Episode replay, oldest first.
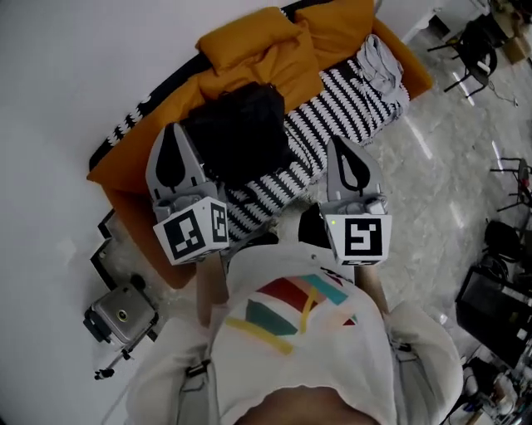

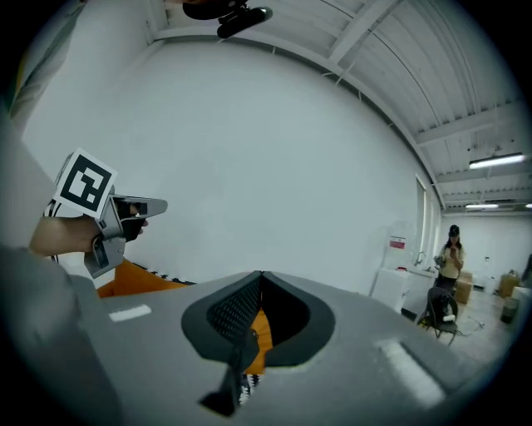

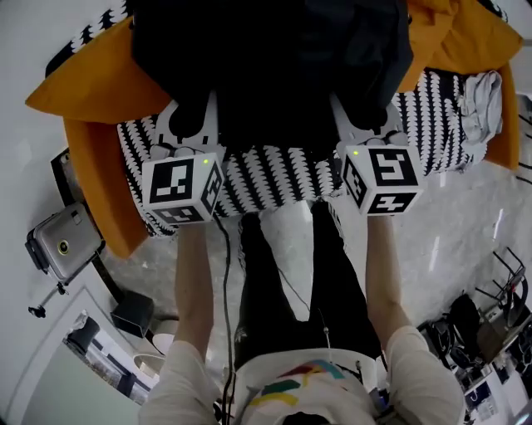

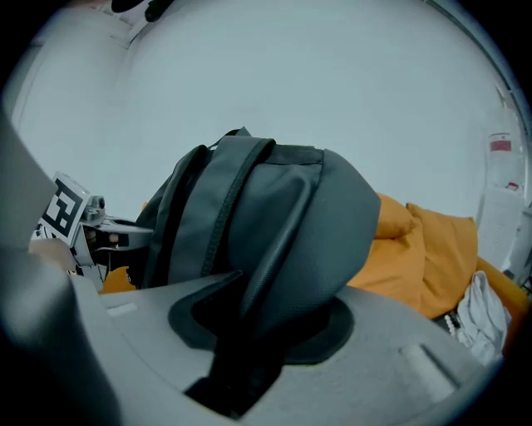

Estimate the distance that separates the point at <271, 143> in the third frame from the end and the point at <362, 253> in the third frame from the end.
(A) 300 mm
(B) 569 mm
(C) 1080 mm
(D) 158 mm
(C) 1080 mm
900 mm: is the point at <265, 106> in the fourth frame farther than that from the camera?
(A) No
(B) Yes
(A) No
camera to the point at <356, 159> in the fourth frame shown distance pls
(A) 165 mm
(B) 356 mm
(B) 356 mm
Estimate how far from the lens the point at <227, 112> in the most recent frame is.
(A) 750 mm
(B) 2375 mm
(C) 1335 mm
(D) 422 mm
(D) 422 mm
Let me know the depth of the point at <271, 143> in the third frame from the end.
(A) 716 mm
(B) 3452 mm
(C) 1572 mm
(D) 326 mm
(A) 716 mm
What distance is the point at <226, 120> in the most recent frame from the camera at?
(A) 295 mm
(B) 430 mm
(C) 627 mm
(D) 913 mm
(B) 430 mm
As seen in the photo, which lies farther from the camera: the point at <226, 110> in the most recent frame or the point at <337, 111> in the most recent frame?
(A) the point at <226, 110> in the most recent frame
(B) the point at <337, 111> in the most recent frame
(A) the point at <226, 110> in the most recent frame
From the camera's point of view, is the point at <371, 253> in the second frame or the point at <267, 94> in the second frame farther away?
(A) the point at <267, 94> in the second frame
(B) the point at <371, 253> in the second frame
(B) the point at <371, 253> in the second frame
